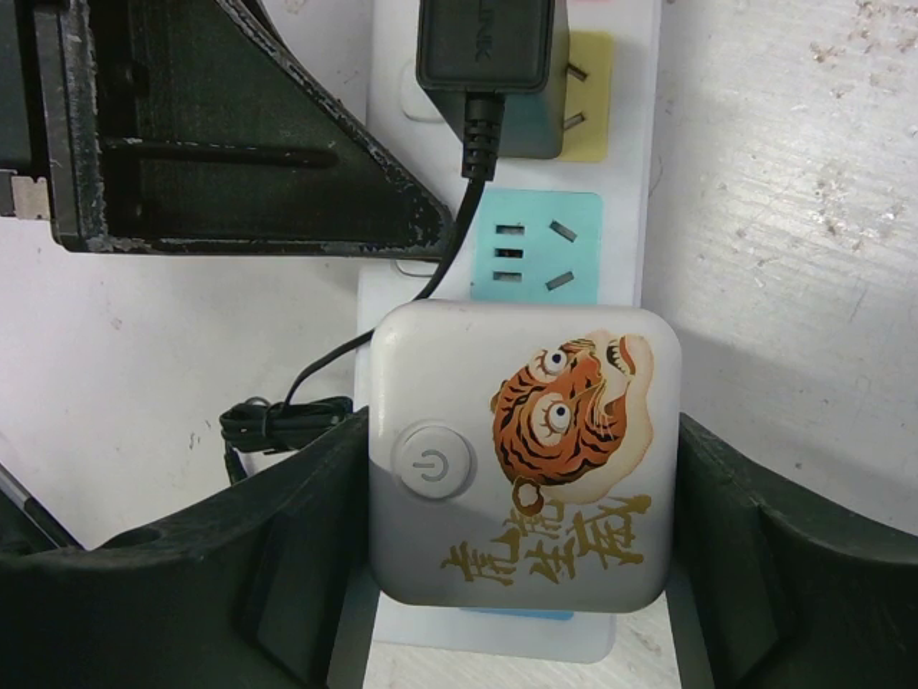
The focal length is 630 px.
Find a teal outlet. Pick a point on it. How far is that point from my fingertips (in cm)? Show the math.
Where the fingertips would meet: pixel (521, 420), depth ≈ 14.9 cm
Teal outlet: pixel (537, 226), depth ≈ 16.6 cm
Forward = object depth - fingertip depth = 16.6 - 14.9 = 1.7 cm
Right of the fingertips ≈ 0.4 cm
Down from the fingertips ≈ -4.9 cm
Total distance = √(forward² + right² + down²) = √(1.7² + 0.4² + (-4.9)²) = 5.2 cm
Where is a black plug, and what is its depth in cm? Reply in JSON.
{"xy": [491, 42], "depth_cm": 12.2}
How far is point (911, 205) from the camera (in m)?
0.161
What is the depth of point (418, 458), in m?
0.109
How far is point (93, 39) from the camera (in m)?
0.131
